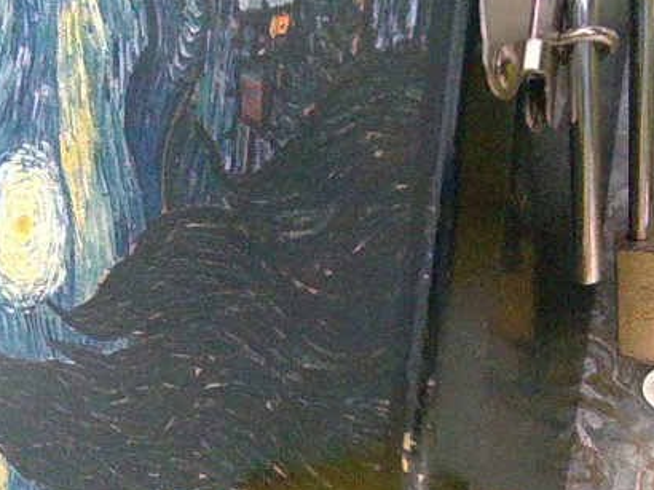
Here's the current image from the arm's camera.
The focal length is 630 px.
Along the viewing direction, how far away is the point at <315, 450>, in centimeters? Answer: Roughly 8.0 cm from the viewpoint.
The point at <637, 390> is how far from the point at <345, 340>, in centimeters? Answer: ~8.8 cm
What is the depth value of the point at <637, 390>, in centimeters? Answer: 13.4 cm or so.
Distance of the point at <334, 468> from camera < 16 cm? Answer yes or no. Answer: yes
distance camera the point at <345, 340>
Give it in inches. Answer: About 3.1 in from the camera.
